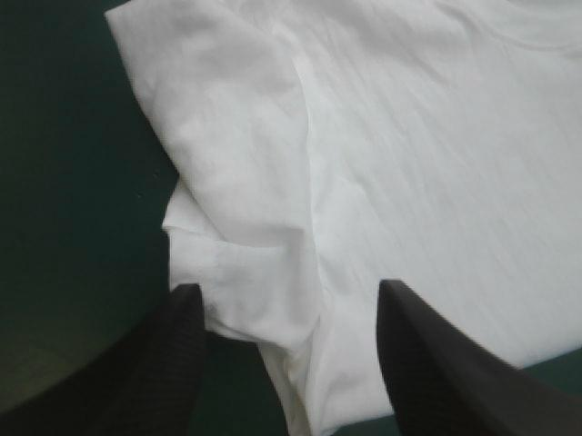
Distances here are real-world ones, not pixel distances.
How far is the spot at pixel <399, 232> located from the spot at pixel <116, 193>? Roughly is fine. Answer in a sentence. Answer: As the crow flies, the spot at pixel <399, 232> to the spot at pixel <116, 193> is 15 centimetres.
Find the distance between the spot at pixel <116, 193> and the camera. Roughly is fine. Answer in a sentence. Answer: The spot at pixel <116, 193> has a depth from the camera of 23 centimetres.
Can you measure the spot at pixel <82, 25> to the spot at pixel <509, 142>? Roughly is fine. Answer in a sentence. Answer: The actual distance between the spot at pixel <82, 25> and the spot at pixel <509, 142> is close to 24 centimetres.
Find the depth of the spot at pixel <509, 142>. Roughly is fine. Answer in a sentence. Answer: The spot at pixel <509, 142> has a depth from the camera of 25 centimetres.
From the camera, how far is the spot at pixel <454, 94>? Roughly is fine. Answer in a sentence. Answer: The spot at pixel <454, 94> sits 26 centimetres from the camera.
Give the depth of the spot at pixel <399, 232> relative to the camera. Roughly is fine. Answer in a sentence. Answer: Seen from the camera, the spot at pixel <399, 232> lies at a depth of 24 centimetres.
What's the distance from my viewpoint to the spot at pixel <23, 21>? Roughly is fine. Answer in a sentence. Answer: From the lens, the spot at pixel <23, 21> is about 24 centimetres away.
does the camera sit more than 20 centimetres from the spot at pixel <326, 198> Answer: Yes.
